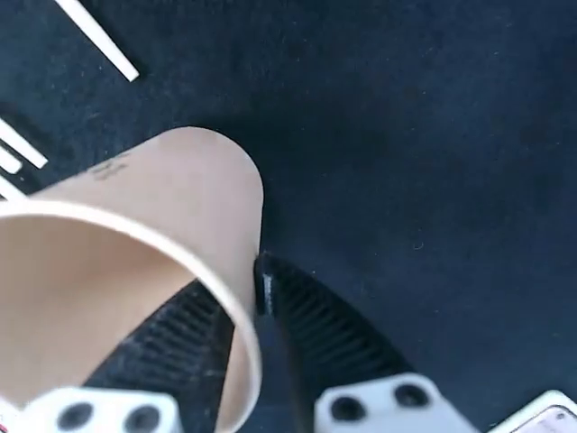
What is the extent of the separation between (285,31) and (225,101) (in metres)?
0.04

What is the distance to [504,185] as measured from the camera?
0.19 metres

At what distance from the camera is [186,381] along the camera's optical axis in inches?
3.42

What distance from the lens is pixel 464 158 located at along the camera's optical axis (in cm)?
18.1

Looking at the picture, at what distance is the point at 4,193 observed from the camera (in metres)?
0.18

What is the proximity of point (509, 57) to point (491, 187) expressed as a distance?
56 mm

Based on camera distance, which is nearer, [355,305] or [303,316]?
[303,316]

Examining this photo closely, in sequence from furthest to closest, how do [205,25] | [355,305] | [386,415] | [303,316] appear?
1. [355,305]
2. [205,25]
3. [303,316]
4. [386,415]

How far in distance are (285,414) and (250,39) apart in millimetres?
205

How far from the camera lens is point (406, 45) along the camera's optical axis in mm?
162

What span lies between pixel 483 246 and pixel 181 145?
0.15m

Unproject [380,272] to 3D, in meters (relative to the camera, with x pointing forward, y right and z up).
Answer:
(0.201, 0.040, -0.028)

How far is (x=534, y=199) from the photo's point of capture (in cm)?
19.0

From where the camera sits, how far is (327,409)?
78 millimetres

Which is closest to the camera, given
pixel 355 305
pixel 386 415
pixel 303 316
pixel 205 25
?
pixel 386 415

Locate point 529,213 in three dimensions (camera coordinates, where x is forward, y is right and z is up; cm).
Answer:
(19.3, 10.9, 0.2)

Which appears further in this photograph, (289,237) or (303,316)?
(289,237)

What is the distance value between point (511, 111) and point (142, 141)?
0.516ft

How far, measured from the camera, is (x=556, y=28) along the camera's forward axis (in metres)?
0.16

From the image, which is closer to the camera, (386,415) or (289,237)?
(386,415)

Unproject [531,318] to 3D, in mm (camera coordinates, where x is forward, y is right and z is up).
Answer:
(216, 123, -54)

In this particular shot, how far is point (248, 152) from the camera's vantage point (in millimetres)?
176

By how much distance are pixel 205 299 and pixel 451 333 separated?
156mm
